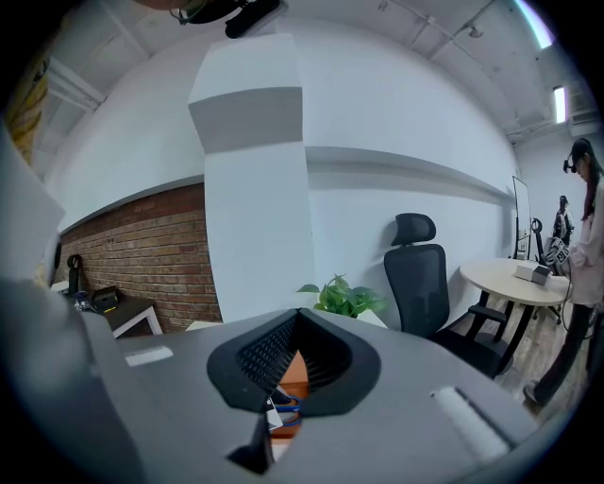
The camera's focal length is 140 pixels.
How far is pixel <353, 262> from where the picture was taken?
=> 30.1 inches
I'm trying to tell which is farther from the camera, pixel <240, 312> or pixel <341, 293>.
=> pixel <240, 312>
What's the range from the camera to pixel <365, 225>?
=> 29.5 inches
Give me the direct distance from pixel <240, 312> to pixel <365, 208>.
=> 31.8 inches
